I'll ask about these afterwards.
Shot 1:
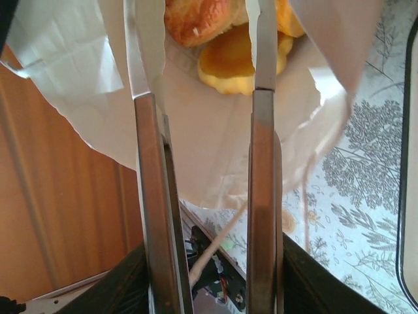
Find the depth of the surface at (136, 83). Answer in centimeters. 8.3 cm
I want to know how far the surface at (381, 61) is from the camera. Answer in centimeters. 21.8 cm
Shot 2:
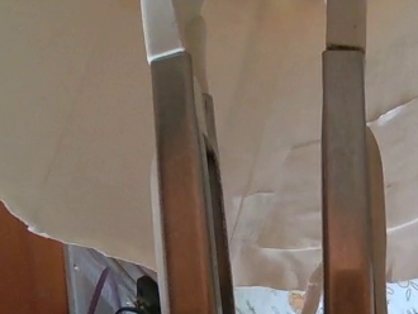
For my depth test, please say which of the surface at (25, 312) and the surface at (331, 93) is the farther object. The surface at (25, 312)
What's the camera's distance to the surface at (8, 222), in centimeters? 68.9 cm
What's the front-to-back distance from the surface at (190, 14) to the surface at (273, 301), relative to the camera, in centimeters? 30.3 cm
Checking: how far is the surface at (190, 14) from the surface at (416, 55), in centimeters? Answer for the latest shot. 18.0 cm
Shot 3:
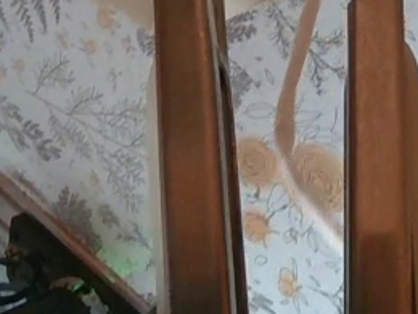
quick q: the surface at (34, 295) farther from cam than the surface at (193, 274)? Yep
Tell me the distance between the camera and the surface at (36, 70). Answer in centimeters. 47.3 cm
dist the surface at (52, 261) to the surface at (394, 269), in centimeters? 45.0 cm
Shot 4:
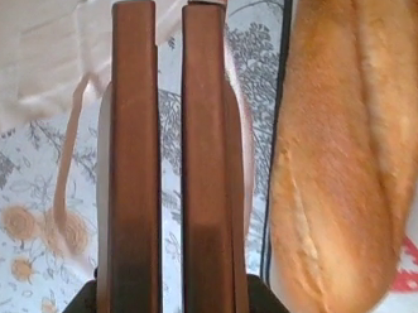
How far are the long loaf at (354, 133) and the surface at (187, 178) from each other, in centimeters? 16.8 cm
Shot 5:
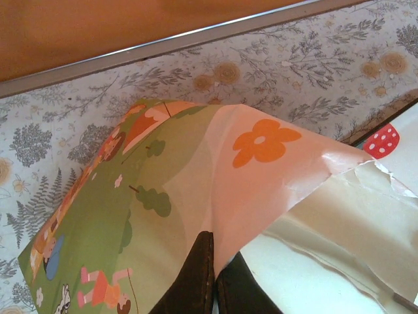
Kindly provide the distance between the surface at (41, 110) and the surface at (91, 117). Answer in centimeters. 7.7 cm
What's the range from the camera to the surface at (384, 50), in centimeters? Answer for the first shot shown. 21.5 cm
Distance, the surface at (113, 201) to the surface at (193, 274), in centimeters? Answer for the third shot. 37.9 cm
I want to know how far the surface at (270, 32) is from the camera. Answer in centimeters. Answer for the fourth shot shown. 28.4 cm
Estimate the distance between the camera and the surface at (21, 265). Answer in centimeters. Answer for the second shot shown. 73.7 cm
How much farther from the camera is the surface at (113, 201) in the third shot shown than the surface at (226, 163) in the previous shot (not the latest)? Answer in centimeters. 37.3 cm
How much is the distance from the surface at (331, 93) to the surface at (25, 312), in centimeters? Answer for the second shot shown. 80.4 cm
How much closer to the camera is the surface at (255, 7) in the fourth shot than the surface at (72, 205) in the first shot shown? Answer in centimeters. 36.0 cm
